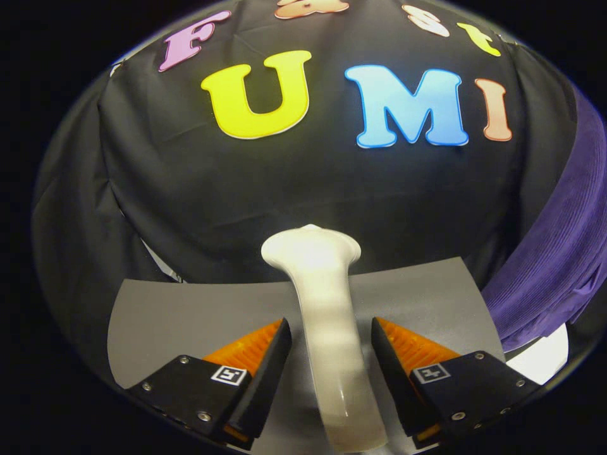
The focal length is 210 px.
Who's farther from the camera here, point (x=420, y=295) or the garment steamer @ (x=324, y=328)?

point (x=420, y=295)

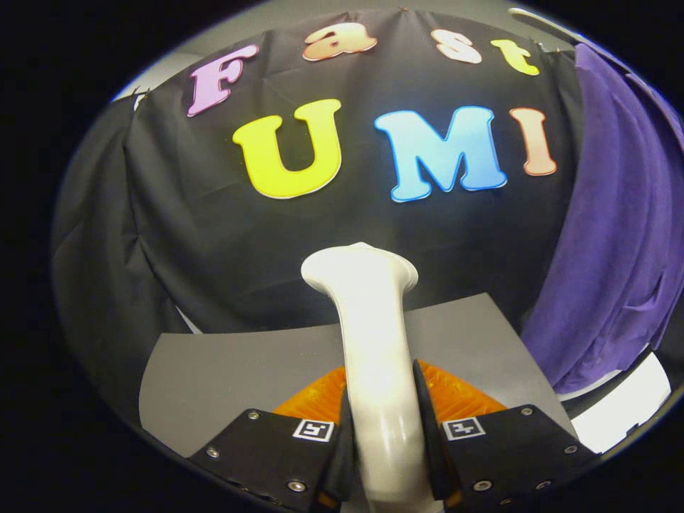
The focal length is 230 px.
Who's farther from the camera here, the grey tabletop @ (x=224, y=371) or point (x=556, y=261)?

the grey tabletop @ (x=224, y=371)

